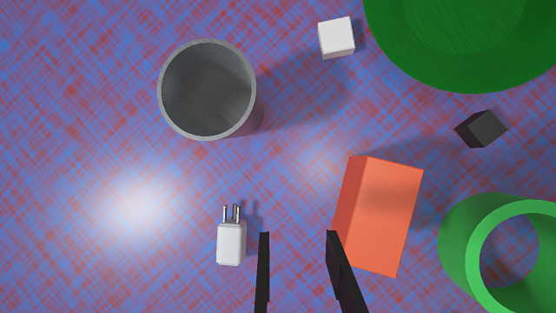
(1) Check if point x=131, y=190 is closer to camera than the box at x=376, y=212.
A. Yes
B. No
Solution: B
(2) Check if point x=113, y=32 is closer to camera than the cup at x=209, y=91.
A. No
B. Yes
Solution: A
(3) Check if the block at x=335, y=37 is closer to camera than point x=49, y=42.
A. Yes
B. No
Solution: A
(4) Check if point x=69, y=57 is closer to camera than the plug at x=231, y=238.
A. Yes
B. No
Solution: B
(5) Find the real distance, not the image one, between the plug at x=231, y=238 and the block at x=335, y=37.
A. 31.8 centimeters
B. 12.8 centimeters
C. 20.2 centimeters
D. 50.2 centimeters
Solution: C
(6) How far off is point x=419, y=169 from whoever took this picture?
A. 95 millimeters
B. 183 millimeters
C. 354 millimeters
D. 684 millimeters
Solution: B
